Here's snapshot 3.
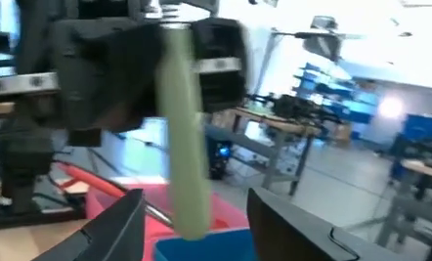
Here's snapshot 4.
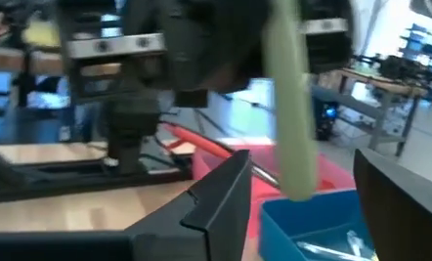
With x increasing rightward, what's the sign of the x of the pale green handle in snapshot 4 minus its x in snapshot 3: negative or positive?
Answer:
Positive
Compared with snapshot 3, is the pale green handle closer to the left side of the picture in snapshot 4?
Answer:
No
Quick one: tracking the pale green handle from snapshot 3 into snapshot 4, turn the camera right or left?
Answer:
Right
